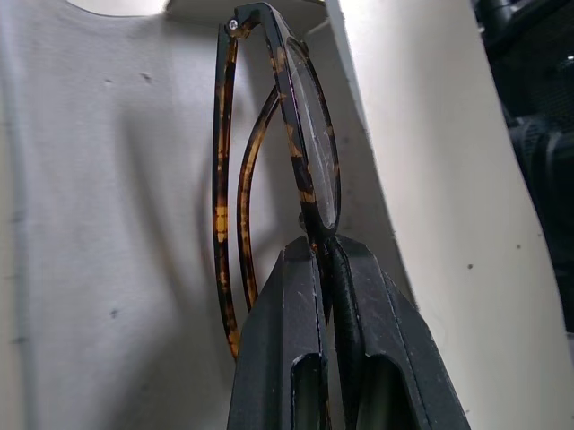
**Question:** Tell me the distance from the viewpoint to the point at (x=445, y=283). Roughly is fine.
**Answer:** 15 cm

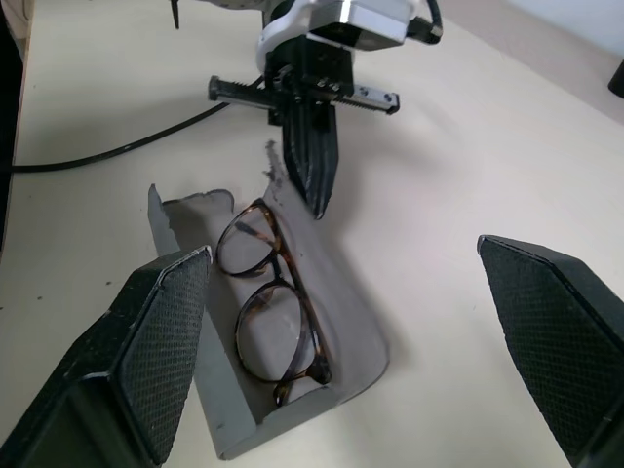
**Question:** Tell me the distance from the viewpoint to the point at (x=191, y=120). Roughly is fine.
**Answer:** 35 cm

